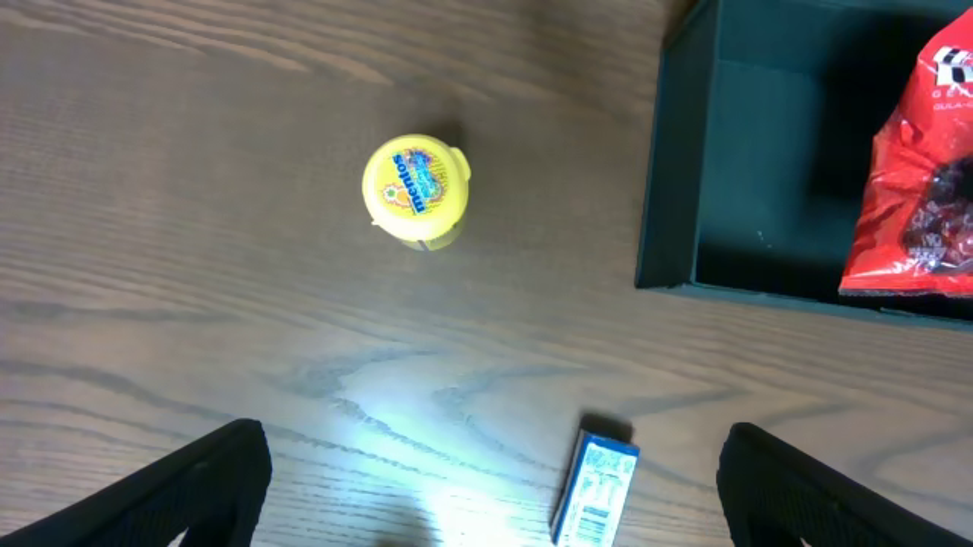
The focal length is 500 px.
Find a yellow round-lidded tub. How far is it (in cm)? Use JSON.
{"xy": [417, 172], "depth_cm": 25.7}
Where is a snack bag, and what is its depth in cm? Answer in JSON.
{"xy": [909, 259], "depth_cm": 25.9}
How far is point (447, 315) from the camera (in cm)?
34.7
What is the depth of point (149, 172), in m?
0.341
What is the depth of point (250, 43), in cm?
35.0
